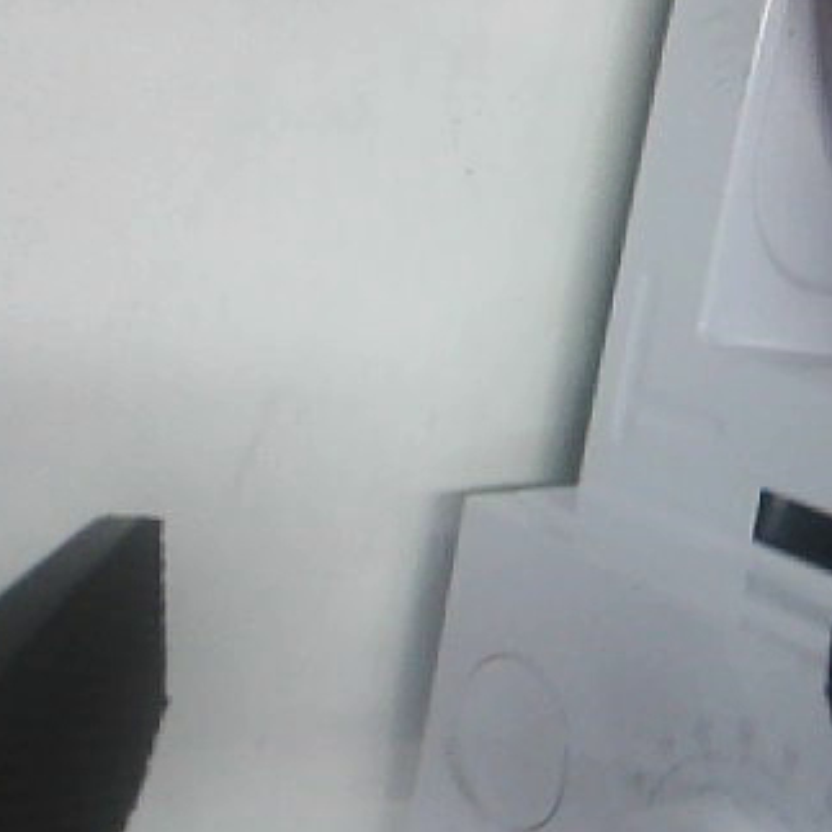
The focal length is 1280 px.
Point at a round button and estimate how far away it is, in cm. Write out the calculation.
Location: (511, 748)
Opposite edges: (496, 823), (528, 664)
Size in the image = √((528 - 496)² + (823 - 664)²) = 162 px
True size ≈ 3.6 cm
Distance from the camera = focal length · true size / size in the image = 1280 · 3.6 / 162 = 28.4 cm
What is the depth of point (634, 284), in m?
0.289
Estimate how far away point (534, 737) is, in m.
0.273
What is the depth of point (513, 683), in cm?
28.0
